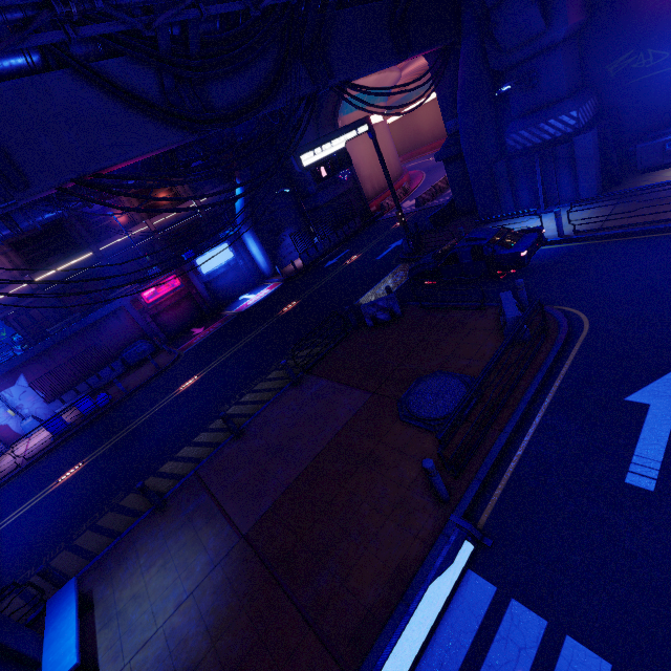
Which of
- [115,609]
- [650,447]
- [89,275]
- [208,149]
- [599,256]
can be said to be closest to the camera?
[650,447]

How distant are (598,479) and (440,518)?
276cm

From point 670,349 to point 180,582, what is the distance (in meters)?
11.9

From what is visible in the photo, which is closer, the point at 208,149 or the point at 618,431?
the point at 618,431

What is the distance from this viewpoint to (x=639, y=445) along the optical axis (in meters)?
5.95

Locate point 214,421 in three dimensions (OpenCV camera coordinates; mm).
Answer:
(-4819, 3442, 13352)

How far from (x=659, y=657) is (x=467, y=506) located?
2.70 meters

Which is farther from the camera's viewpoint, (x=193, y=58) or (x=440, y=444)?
(x=193, y=58)

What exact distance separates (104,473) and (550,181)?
23.1m

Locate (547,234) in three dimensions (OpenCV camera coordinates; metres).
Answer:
(8.73, -4.16, 13.80)

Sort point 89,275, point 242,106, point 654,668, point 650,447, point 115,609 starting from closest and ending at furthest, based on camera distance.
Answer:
point 654,668 → point 650,447 → point 115,609 → point 242,106 → point 89,275

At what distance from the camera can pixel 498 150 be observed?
53.6 feet

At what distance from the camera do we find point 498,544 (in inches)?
221

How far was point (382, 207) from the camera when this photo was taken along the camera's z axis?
33562mm

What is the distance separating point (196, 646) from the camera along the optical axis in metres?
6.20

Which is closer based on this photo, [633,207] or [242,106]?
[242,106]

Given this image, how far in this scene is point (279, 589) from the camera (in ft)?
21.0

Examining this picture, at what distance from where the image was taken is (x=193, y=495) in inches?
387

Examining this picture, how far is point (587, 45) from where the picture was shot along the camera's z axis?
14.5m

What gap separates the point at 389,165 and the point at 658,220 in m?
31.6

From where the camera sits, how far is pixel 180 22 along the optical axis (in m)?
8.84

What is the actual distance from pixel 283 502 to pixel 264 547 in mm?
1037

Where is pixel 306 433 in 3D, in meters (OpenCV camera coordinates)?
(-0.85, 2.90, 9.92)
